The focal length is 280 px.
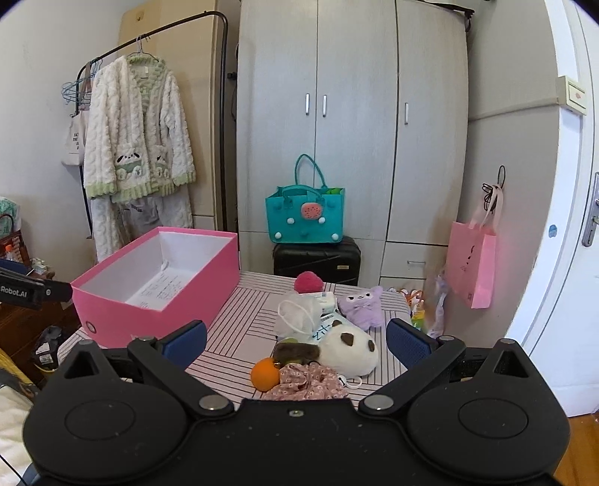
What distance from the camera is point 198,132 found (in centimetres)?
124.2

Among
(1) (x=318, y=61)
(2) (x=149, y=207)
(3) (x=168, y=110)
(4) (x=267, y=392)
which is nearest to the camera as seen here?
(4) (x=267, y=392)

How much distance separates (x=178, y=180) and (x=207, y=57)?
0.659 metres

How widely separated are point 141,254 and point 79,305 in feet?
0.681

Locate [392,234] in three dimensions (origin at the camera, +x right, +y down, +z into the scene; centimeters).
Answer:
(45.0, -11.5, 124.8)

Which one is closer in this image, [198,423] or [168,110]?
[198,423]

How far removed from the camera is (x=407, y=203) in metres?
1.177

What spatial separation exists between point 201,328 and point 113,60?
5.065 ft

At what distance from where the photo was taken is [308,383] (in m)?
0.312

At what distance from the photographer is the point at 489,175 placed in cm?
85.8

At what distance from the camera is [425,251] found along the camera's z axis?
125.7 cm

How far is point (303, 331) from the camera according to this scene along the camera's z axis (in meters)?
0.396

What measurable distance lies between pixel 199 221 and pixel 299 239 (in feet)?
2.121

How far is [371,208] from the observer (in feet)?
3.966

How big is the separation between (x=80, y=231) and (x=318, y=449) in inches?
71.22

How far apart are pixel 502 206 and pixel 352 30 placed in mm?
939

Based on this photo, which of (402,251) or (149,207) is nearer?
(402,251)

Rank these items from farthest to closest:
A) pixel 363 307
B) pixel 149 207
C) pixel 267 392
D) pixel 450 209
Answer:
pixel 149 207 > pixel 450 209 > pixel 363 307 > pixel 267 392

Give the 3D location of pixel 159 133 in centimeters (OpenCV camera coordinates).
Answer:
(-61.7, -57.3, 106.3)

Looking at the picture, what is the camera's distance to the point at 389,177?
3.740ft

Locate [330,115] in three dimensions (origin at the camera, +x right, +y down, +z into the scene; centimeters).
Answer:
(14.6, -60.8, 106.2)

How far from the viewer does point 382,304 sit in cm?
53.7
